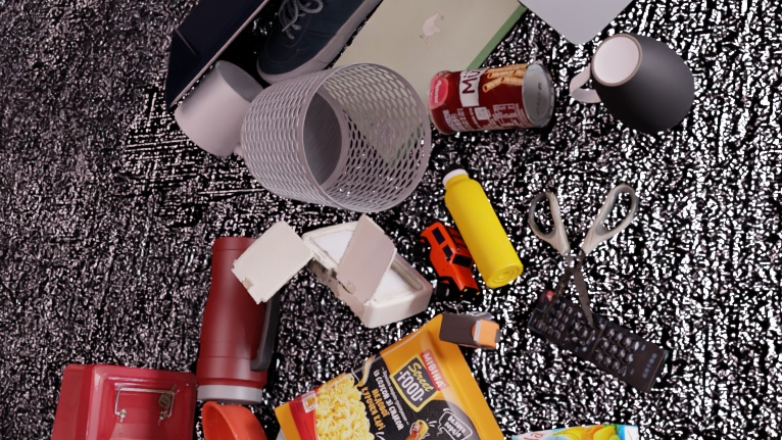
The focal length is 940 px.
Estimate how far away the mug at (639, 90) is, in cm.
91.5
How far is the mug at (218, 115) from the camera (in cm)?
124.2
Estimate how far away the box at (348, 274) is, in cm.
99.9
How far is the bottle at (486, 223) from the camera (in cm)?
101.3
